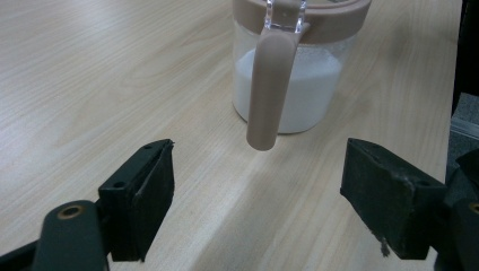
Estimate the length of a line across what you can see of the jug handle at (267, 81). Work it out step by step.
Actual size ≈ 1.8 cm
Edges: (251, 77), (286, 87)
Size in the image = √((286 - 251)² + (87 - 77)²) = 36 px
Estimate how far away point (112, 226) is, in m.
0.066
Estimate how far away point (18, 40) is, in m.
0.271
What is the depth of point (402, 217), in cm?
6.7
